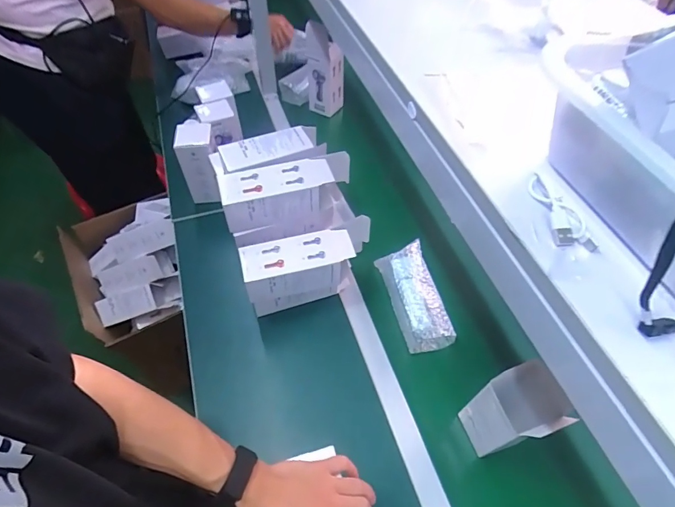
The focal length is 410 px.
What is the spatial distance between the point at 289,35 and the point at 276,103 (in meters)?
0.194

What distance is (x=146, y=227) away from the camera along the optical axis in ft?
3.434

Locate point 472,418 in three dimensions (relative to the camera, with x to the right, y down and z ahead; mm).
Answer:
(208, 255, 639)

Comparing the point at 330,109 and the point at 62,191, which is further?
the point at 62,191

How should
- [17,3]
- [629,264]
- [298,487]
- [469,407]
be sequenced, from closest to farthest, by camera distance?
[629,264]
[298,487]
[469,407]
[17,3]

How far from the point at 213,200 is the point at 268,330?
33.7 centimetres

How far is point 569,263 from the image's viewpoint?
29.2 centimetres

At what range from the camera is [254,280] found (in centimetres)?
66.7

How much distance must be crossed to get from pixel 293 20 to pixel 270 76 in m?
0.163

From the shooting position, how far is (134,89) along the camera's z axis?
1.277 meters

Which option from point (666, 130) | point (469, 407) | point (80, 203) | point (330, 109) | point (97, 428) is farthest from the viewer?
point (80, 203)

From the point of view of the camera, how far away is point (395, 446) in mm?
661

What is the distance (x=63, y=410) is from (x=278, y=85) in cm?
107.1

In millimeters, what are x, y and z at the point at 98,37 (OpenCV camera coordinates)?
(-582, -525, 993)

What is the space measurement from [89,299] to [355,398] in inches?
32.38

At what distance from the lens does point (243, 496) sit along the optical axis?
16.51 inches

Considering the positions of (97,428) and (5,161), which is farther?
(5,161)

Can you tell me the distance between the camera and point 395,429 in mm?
681

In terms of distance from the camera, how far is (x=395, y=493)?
0.638 metres

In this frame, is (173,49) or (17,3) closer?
(17,3)

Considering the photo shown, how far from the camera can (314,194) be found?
0.706 meters

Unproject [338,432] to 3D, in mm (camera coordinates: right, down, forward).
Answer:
(1, 297, 684)

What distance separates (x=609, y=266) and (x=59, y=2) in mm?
1120
